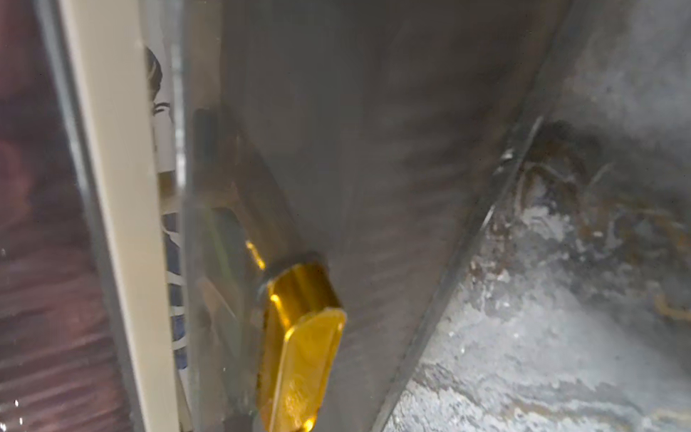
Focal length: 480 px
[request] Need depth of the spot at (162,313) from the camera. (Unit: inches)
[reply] 3.5 in.
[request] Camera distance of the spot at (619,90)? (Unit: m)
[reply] 0.087 m.
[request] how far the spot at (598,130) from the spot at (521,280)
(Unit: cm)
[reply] 3.9 cm.
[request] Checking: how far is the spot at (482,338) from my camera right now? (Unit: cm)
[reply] 13.2 cm.
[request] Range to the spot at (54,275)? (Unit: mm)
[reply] 77 mm.
